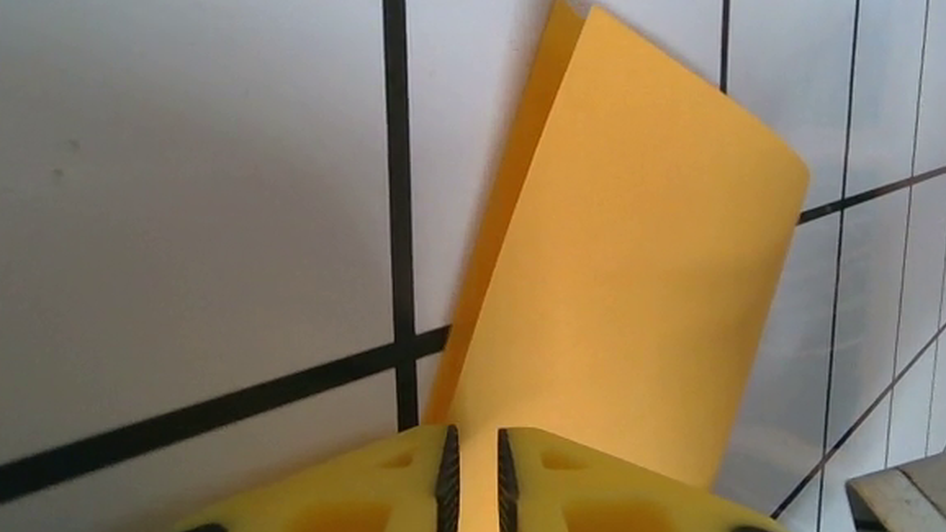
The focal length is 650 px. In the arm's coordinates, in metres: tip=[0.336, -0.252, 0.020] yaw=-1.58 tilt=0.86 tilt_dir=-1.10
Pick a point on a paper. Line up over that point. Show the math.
Paper: at (627, 257)
Where the gripper would land: (436, 436)
Error right in the picture ≈ 0.046 m
Error up in the picture ≈ 0.022 m
Picture right, in the arm's axes = (cos(yaw), sin(yaw)) = (cos(-1.58), sin(-1.58)) = (-0.009, -1.000)
Picture up, in the arm's axes = (-sin(yaw), cos(yaw)) = (1.000, -0.009)
Move = error right * picture right + error up * picture up = 0.046 * (-0.009, -1.000) + 0.022 * (1.000, -0.009) = (0.022, -0.046) m
Goal = tip + move = (0.336, -0.252) + (0.022, -0.046) = (0.358, -0.298) m
Length of the move = sqrt(0.022^2 + (-0.046)^2) = 0.051 m
Already lined up (within 0.02 m)? 0.051 >= 0.02, so no
